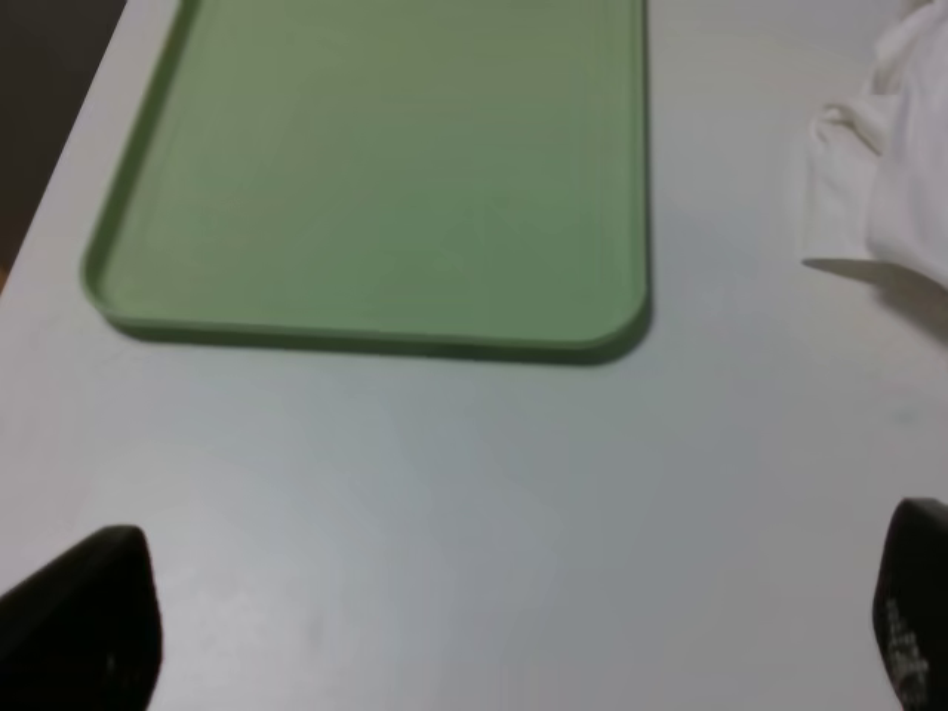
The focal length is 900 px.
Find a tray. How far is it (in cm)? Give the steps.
Pixel: (378, 178)
Endpoints: (113, 182), (648, 182)
Size in the image = 648 - 113 = 535 px
Real size ≈ 26.7 cm
Depth = focal length × real size / size in the image = 900 × 26.7 / 535 = 44.9 cm
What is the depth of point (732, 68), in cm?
49.8
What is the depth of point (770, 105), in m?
0.481
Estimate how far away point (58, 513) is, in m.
0.366
